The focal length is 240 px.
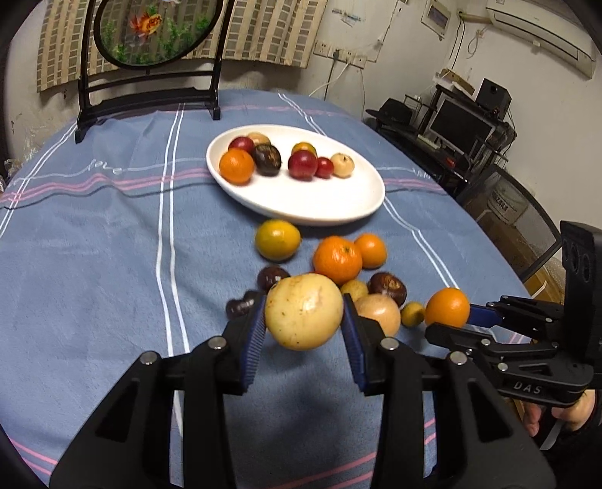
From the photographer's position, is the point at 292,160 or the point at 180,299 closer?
the point at 180,299

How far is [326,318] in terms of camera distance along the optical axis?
0.329ft

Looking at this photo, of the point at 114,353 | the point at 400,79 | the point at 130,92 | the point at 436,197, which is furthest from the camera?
the point at 400,79

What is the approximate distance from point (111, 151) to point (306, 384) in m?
0.438

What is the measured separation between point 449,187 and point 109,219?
4.122 feet

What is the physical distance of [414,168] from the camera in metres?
0.476

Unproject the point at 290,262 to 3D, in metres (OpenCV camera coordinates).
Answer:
(-0.011, 0.017, 0.228)

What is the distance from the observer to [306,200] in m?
0.298

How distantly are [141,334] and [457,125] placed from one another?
1.707m

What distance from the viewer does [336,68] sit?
1.050m

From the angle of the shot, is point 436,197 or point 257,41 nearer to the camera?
point 436,197

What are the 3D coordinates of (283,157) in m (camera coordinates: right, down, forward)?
(-0.028, -0.140, 0.362)

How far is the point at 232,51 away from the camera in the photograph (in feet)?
2.481

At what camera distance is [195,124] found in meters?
0.412

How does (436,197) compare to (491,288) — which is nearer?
(491,288)

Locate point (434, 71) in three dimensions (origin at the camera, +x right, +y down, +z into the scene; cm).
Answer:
(97.1, -124.2, 114.7)

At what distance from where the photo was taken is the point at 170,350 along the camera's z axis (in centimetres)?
14.1

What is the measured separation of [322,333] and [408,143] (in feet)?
4.241

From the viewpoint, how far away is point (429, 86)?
1.230 meters

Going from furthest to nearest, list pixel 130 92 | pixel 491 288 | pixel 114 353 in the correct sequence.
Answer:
pixel 130 92
pixel 491 288
pixel 114 353

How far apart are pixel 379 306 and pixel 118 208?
10.86 inches

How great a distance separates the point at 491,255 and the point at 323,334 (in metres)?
0.411

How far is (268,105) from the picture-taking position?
539mm
